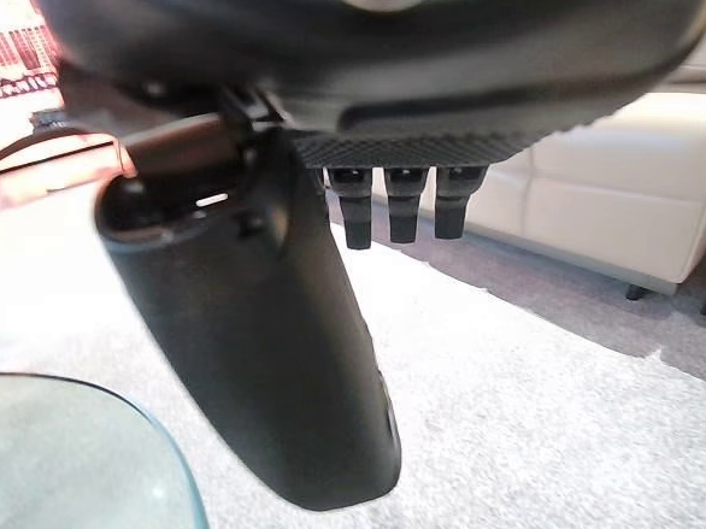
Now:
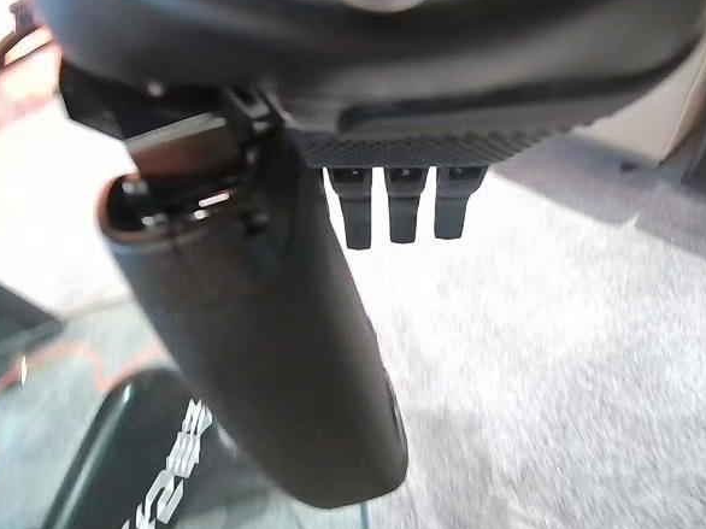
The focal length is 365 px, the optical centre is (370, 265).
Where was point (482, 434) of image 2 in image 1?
out of view
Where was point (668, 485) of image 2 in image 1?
out of view
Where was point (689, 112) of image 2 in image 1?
[705, 232]
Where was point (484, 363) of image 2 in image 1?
out of view
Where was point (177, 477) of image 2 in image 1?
out of view
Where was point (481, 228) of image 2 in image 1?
[476, 348]
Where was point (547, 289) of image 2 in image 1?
[569, 434]
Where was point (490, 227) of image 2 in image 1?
[487, 348]
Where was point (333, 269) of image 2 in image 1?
on the gripper
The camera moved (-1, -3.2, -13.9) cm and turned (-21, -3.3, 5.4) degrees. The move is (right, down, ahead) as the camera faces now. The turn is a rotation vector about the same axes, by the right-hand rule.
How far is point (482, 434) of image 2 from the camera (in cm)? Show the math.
In image 1: out of view, so can't triangulate
Depth ≈ 56.1 cm
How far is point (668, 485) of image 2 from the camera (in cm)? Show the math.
In image 1: out of view, so can't triangulate
Depth ≈ 46.5 cm
